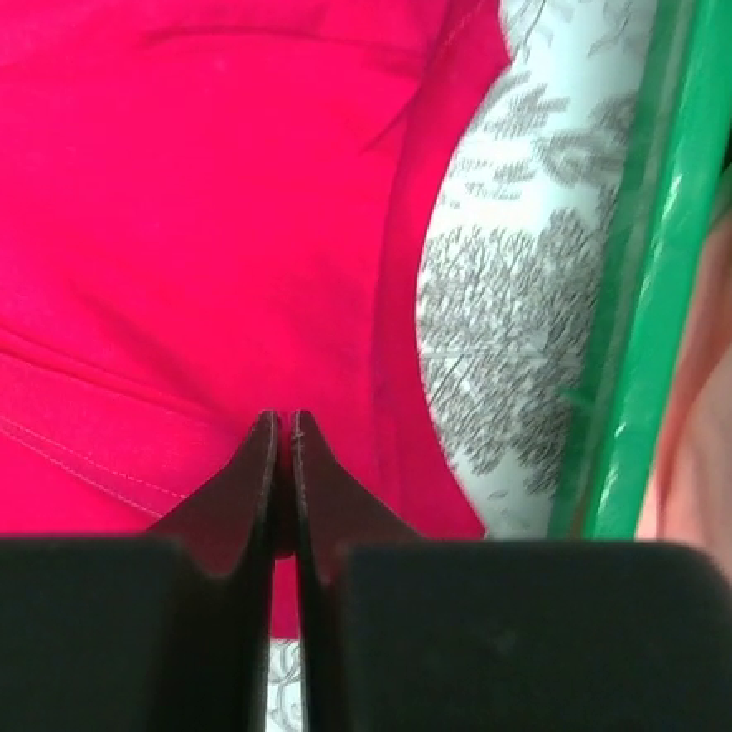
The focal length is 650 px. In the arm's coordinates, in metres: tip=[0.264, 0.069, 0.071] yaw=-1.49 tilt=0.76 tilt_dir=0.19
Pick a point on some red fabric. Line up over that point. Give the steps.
Red fabric: pixel (98, 192)
Spot straight below the gripper: (307, 379)
Offset right in the picture ≈ -0.066 m
Offset up in the picture ≈ 0.060 m
Picture right, in the arm's axes = (cos(yaw), sin(yaw)) = (cos(-1.49), sin(-1.49)) = (0.081, -0.997)
Picture up, in the arm's axes = (-sin(yaw), cos(yaw)) = (0.997, 0.081)
Move = offset right * picture right + offset up * picture up = -0.066 * (0.081, -0.997) + 0.060 * (0.997, 0.081) = (0.054, 0.071) m
Target = tip + move = (0.264, 0.069) + (0.054, 0.071) = (0.318, 0.140) m
Distance to move = sqrt(0.054^2 + 0.071^2) = 0.089 m
Lined up to begin with (within 0.02 m)? 0.089 >= 0.02, so no
